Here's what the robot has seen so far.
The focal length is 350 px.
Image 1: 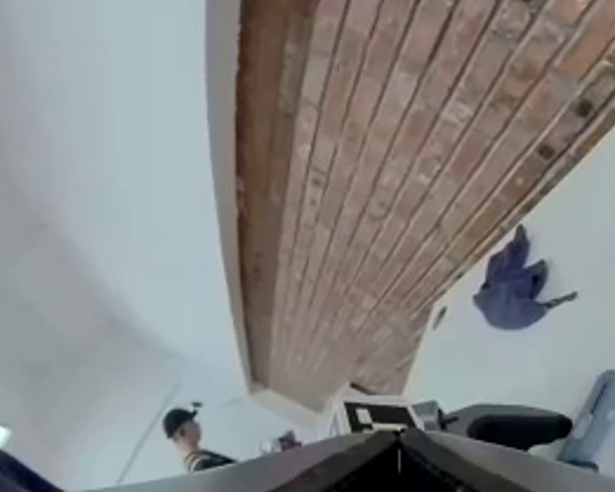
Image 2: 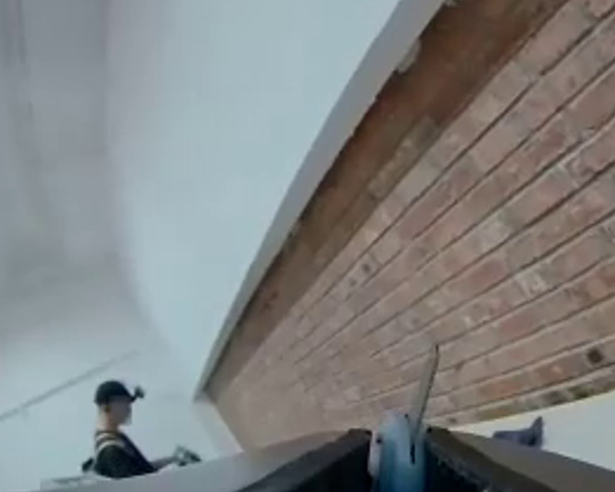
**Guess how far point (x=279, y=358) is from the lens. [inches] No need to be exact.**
Approx. 60 inches

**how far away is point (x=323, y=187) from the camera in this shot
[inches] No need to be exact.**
Approx. 35 inches

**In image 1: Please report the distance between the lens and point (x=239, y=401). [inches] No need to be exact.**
Approx. 132 inches

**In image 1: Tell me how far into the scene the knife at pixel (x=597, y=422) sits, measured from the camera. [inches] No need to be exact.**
Approx. 7 inches

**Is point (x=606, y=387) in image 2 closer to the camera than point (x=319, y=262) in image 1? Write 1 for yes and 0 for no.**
1

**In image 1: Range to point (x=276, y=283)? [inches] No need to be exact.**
Approx. 58 inches

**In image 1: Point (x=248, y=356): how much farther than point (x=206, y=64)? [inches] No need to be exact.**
Approx. 75 inches

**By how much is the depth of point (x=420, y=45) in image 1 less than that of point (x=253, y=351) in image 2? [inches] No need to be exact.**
48 inches

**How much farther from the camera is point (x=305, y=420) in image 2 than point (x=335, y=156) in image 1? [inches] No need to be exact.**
29 inches

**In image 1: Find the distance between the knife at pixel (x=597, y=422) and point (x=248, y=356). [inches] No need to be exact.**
Approx. 100 inches

